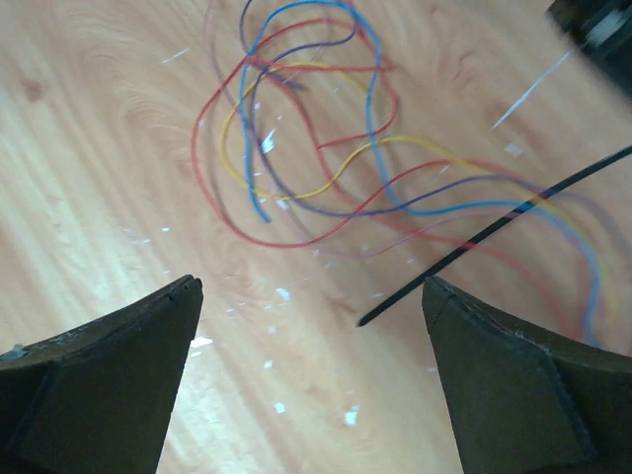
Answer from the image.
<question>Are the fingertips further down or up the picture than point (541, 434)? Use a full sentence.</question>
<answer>The fingertips are further up in the picture.</answer>
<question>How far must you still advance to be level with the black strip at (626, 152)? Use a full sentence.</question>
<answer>Counting only the direction the gripper points, the black strip at (626, 152) is ahead of the jaw tips by 11.4 cm.</answer>
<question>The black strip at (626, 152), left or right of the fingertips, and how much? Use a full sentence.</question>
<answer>The left/right displacement of the black strip at (626, 152) relative to the tool tip is 20.5 cm right.</answer>
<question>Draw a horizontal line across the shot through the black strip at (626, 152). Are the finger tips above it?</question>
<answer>No.</answer>
